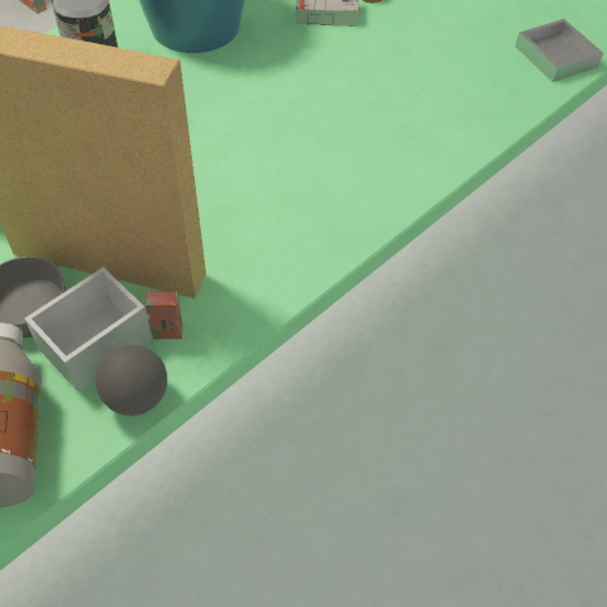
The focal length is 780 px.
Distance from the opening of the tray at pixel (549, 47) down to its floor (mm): 15
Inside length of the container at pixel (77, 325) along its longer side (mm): 71
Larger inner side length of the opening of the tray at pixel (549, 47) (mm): 64
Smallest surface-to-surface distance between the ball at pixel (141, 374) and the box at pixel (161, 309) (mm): 30
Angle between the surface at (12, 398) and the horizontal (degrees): 38
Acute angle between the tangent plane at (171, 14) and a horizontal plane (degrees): 79
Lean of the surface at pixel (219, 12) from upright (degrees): 11
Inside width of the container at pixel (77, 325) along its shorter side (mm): 50
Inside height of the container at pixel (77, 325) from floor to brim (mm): 42
